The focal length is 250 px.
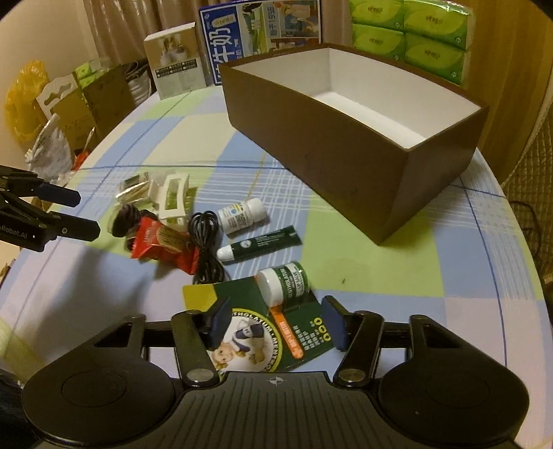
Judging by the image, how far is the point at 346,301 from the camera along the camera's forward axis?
0.221 metres

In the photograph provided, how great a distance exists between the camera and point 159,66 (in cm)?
50.1

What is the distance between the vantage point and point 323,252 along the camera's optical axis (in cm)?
25.7

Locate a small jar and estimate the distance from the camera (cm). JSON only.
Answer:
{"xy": [283, 283], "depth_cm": 20.1}

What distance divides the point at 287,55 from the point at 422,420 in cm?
51.6

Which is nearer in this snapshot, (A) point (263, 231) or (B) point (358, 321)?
(B) point (358, 321)

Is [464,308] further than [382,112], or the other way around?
[382,112]

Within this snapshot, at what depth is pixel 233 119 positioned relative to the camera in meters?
0.412

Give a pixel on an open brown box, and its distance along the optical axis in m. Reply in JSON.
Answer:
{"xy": [349, 152], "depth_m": 0.216}

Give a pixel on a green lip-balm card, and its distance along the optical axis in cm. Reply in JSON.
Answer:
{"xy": [297, 328], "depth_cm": 20.3}

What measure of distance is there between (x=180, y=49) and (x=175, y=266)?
0.561 metres

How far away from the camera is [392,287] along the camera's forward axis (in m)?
0.224

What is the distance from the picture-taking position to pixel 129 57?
130.0 cm

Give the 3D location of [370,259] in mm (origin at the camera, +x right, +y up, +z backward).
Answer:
(95, -21, -245)

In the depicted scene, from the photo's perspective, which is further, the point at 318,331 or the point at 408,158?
the point at 318,331

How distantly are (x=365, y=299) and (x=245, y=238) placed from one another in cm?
13.8

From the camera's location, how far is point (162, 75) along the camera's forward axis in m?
0.526

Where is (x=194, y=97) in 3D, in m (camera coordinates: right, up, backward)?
(-0.201, 0.352, -0.553)

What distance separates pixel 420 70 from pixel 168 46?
56.1cm

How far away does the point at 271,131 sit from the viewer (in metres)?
0.323
